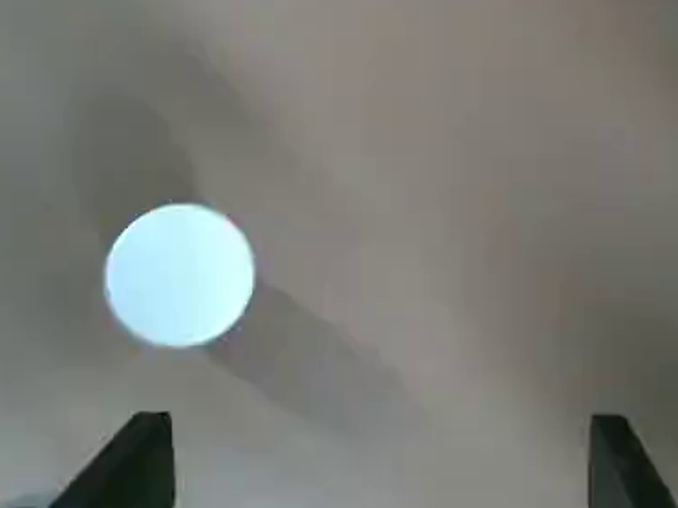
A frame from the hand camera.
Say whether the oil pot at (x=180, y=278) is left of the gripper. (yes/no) Yes
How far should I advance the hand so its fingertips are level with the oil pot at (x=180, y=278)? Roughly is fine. Roughly 13 cm
